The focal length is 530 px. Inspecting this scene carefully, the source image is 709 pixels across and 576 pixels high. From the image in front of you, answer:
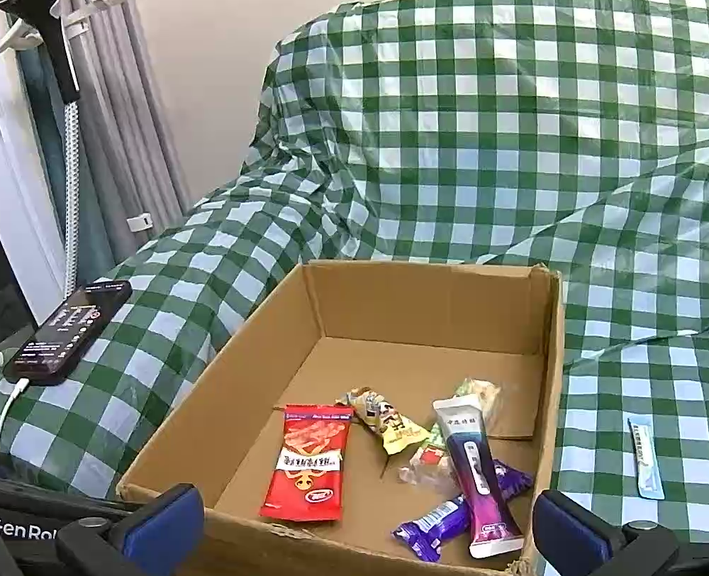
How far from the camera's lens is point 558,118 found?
688 millimetres

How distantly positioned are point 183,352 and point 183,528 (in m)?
0.391

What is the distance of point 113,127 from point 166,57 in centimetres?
27.6

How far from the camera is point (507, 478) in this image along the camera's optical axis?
37.2cm

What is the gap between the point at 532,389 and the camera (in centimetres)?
47.8

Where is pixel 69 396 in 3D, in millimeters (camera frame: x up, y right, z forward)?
(-83, -238, 389)

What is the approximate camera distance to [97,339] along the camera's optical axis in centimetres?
44.7

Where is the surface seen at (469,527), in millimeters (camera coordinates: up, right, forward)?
(-170, 83, 345)

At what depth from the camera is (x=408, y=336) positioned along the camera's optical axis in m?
0.575

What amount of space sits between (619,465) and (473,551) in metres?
0.185

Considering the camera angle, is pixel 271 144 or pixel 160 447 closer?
pixel 160 447

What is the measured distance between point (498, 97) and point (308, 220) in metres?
0.327

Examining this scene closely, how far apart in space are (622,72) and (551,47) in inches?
4.19

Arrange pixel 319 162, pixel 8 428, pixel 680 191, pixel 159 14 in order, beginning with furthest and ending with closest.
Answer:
pixel 159 14 → pixel 319 162 → pixel 680 191 → pixel 8 428

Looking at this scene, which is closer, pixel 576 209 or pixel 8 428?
pixel 8 428

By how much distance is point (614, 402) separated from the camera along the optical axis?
478mm

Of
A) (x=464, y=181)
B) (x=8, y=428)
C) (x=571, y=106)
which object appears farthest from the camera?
(x=464, y=181)

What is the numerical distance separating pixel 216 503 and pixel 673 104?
75.0 cm

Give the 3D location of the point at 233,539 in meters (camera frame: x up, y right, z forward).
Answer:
(-0.150, -0.075, 0.288)

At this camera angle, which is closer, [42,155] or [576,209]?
[576,209]

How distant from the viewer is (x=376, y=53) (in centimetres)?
76.3

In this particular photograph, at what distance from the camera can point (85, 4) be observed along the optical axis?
28.53 inches

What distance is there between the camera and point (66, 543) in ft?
0.239
